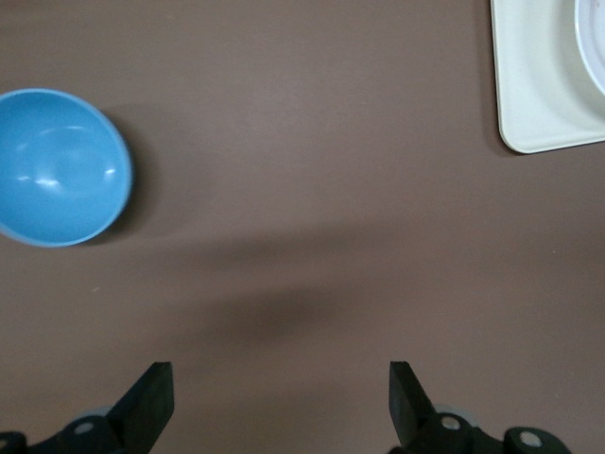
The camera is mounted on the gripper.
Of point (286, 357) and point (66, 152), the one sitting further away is point (286, 357).
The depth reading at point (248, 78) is 14.5 inches.
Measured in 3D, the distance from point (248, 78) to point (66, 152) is 7.5 inches.
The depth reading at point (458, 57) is 15.2 inches.
